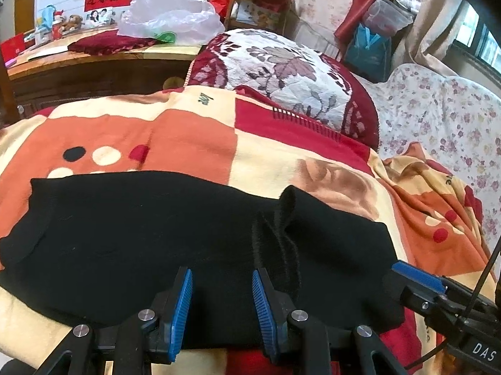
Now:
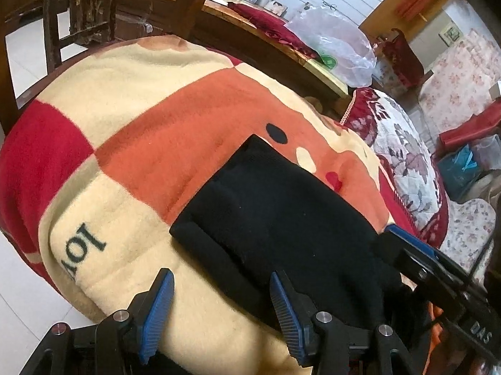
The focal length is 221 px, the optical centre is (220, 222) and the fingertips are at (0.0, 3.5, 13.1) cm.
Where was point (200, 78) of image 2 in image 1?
[12, 157]
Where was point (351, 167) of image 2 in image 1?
[160, 126]
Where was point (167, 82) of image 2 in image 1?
out of view
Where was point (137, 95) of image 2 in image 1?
out of view
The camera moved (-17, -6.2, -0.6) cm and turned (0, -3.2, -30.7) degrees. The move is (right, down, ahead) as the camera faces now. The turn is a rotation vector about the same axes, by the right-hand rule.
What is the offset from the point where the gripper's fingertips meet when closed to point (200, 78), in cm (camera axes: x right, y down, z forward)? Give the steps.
In image 1: (12, 157)
Lens distortion: too large to triangulate
Depth ≈ 21.9 cm
Right of the camera ≈ -2.4 cm
Down from the camera ≈ -16.9 cm
Offset = (right, down, depth) - fingertips = (-2.4, -16.9, 21.9) - (0.0, 3.5, 13.1) = (-2.4, -20.4, 8.8) cm
If I closed now, would that point be between the fingertips? no
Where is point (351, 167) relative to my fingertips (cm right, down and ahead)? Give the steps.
In image 1: (160, 126)
Lens distortion: too large to triangulate
Depth ≈ 26.0 cm
Right of the camera ≈ 18.1 cm
Down from the camera ≈ -7.5 cm
Offset = (right, down, depth) - fingertips = (18.1, -7.5, 26.0) - (0.0, 3.5, 13.1) = (18.1, -11.0, 12.9) cm
If I closed now, would that point be between the fingertips? no
